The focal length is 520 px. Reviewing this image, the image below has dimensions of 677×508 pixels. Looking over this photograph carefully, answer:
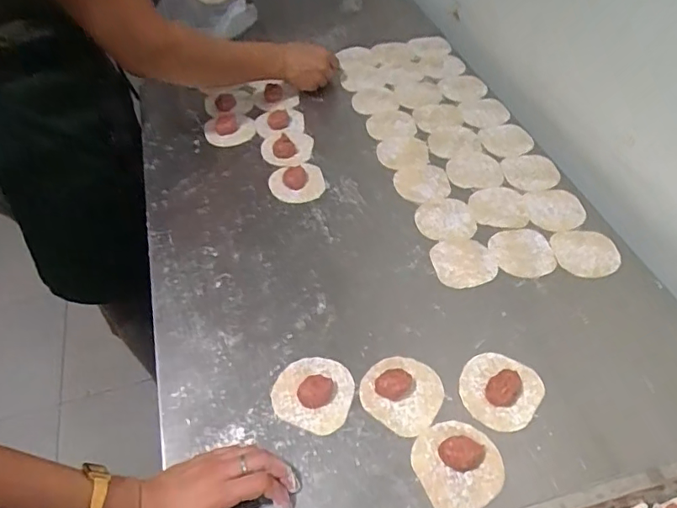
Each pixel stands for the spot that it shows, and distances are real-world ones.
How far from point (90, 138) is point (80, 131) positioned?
0.059ft

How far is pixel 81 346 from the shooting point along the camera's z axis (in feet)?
6.369

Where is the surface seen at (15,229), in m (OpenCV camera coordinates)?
(-1.034, -0.080, 1.691)

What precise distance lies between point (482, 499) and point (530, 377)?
0.141 metres

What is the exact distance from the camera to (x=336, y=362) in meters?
0.583

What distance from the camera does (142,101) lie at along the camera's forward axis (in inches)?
42.18

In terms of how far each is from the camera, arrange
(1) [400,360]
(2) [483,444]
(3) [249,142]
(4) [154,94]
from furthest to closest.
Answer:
(4) [154,94] > (3) [249,142] > (1) [400,360] > (2) [483,444]

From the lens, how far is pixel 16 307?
1857 mm

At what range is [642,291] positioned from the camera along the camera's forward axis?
24.78 inches

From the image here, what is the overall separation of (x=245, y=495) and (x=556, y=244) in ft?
1.564

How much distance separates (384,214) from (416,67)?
0.369 metres

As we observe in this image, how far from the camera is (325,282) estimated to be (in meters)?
0.669

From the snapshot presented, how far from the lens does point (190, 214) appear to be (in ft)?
2.579

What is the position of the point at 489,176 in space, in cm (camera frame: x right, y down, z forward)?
(22.0, -11.3, 76.0)

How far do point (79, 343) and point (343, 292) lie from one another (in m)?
1.605

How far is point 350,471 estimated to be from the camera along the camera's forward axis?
50.9 centimetres

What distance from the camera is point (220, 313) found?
63.7 cm

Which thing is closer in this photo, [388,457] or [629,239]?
[388,457]

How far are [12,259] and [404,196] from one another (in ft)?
5.070

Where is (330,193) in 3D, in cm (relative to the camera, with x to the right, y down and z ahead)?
(-1.2, -8.9, 76.4)

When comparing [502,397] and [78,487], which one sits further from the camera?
[502,397]

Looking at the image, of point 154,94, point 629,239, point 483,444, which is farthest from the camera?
point 154,94

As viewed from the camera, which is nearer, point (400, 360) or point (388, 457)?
point (388, 457)
